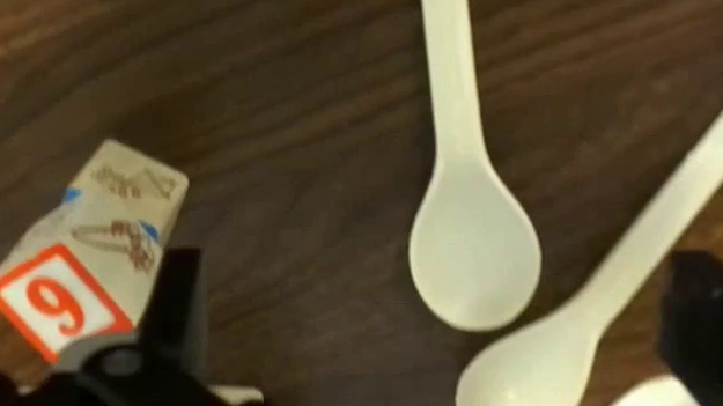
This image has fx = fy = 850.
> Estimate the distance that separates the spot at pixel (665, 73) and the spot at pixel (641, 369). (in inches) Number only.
3.9
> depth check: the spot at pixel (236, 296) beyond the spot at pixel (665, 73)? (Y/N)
Y
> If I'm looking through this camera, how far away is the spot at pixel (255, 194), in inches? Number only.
10.2
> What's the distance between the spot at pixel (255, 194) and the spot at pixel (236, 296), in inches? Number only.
1.5
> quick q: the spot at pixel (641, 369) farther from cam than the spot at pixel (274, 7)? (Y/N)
Y
